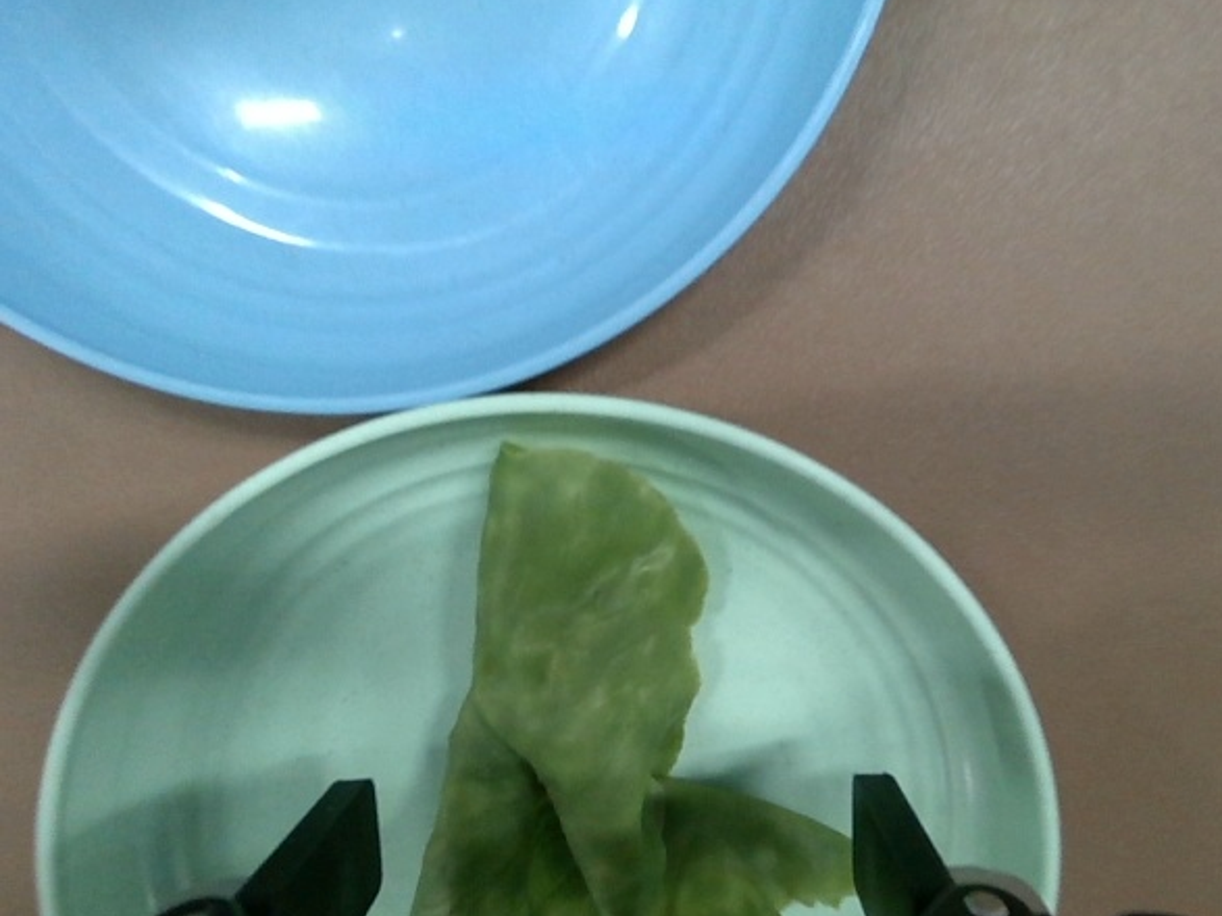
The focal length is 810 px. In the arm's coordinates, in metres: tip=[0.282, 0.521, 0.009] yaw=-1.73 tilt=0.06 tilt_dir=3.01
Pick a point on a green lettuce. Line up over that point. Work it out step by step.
Green lettuce: pixel (567, 846)
Where the gripper would land: (618, 787)
Offset right in the image ≈ -0.010 m
Offset up in the image ≈ -0.007 m
Image right, in the arm's axes = (cos(yaw), sin(yaw)) = (cos(-1.73), sin(-1.73)) = (-0.159, -0.987)
Image up, in the arm's axes = (-sin(yaw), cos(yaw)) = (0.987, -0.159)
Move = offset right * image right + offset up * image up = -0.010 * (-0.159, -0.987) + (-0.007) * (0.987, -0.159) = (-0.005, 0.011) m
Target = tip + move = (0.282, 0.521) + (-0.005, 0.011) = (0.277, 0.532) m
Length of the move = sqrt((-0.005)^2 + 0.011^2) = 0.012 m
Lined up already (within 0.02 m)? 0.012 < 0.02, so yes
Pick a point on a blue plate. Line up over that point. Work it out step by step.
Blue plate: pixel (284, 200)
Where the gripper would land: (618, 787)
Offset right in the image ≈ -0.061 m
Offset up in the image ≈ 0.117 m
Image right, in the arm's axes = (cos(yaw), sin(yaw)) = (cos(-1.73), sin(-1.73)) = (-0.159, -0.987)
Image up, in the arm's axes = (-sin(yaw), cos(yaw)) = (0.987, -0.159)
Move = offset right * image right + offset up * image up = -0.061 * (-0.159, -0.987) + 0.117 * (0.987, -0.159) = (0.125, 0.042) m
Target = tip + move = (0.282, 0.521) + (0.125, 0.042) = (0.407, 0.563) m
Length of the move = sqrt(0.125^2 + 0.042^2) = 0.132 m
Lined up already (within 0.02 m)? 0.132 >= 0.02, so no
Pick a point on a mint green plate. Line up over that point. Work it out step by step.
Mint green plate: pixel (284, 656)
Where the gripper would land: (618, 787)
Offset right in the image ≈ -0.067 m
Offset up in the image ≈ 0.028 m
Image right, in the arm's axes = (cos(yaw), sin(yaw)) = (cos(-1.73), sin(-1.73)) = (-0.159, -0.987)
Image up, in the arm's axes = (-sin(yaw), cos(yaw)) = (0.987, -0.159)
Move = offset right * image right + offset up * image up = -0.067 * (-0.159, -0.987) + 0.028 * (0.987, -0.159) = (0.038, 0.062) m
Target = tip + move = (0.282, 0.521) + (0.038, 0.062) = (0.320, 0.583) m
Length of the move = sqrt(0.038^2 + 0.062^2) = 0.073 m
Lined up already (within 0.02 m)? 0.073 >= 0.02, so no
